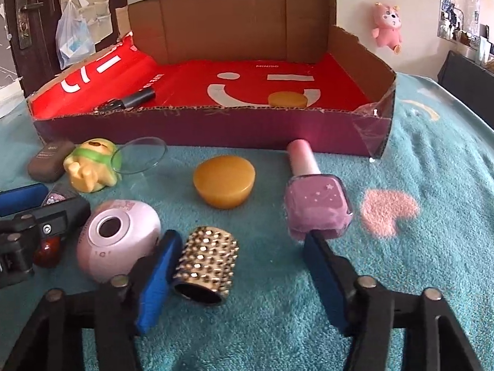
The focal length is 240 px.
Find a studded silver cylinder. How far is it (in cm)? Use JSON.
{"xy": [202, 278], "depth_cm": 9.1}
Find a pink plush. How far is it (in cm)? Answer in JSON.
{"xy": [387, 34], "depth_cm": 85.4}
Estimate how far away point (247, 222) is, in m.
0.14
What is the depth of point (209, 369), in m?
0.07
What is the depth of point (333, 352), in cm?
7.7
